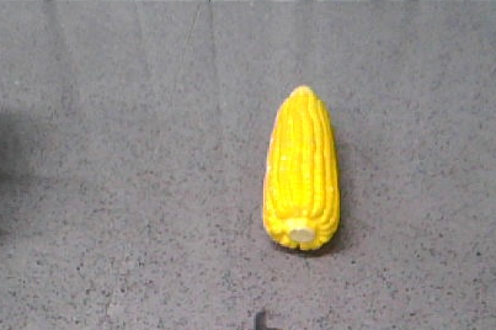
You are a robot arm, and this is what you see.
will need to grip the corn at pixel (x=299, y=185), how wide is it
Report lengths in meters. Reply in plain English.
To grasp the corn at pixel (x=299, y=185), the gripper must open about 0.048 m.
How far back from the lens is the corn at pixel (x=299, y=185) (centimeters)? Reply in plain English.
The estimated depth of the corn at pixel (x=299, y=185) from the camera is 39.6 cm.
